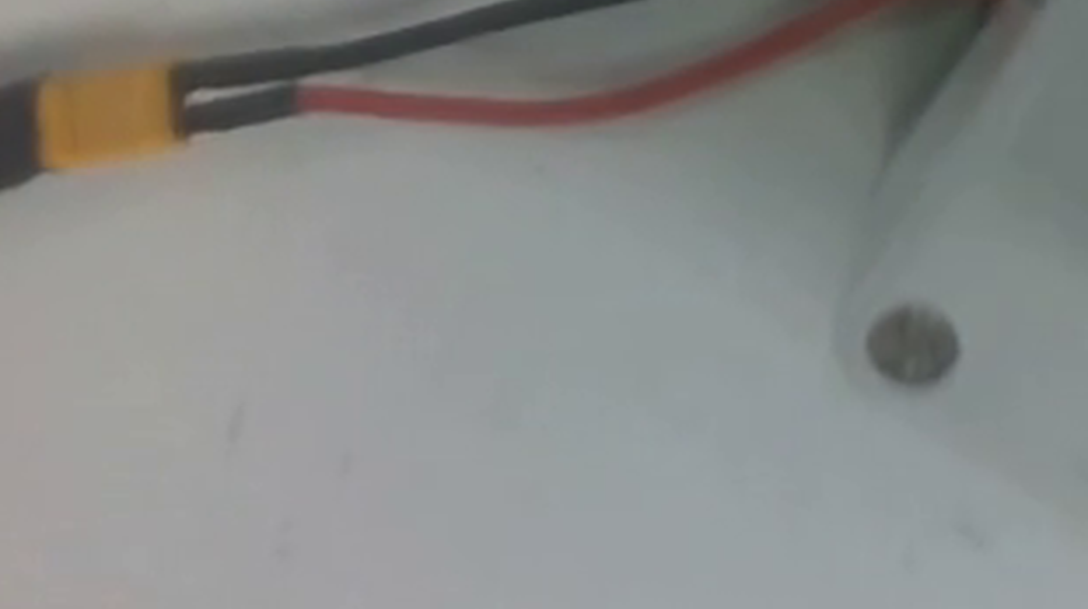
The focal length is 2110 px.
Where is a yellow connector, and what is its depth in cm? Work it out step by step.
Pixel: (106, 124)
Opposite edges: (36, 126), (175, 109)
Size in the image = sqrt((175 - 36)^2 + (126 - 109)^2) = 140 px
Physical size: about 1.6 cm
Distance from the camera = focal length * physical size / size in the image = 2110 * 1.6 / 140 = 24.1 cm
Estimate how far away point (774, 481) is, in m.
0.25
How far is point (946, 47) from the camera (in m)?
0.23
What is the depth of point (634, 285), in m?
0.25
